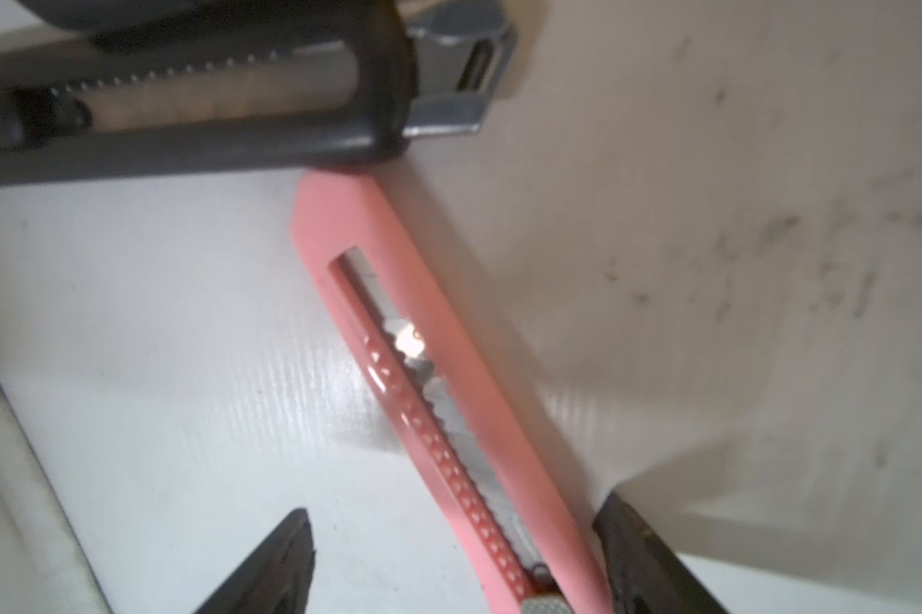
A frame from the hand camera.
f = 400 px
closest to fingertips between the pink art knife @ (430, 390) and the black cutter @ (153, 110): the pink art knife
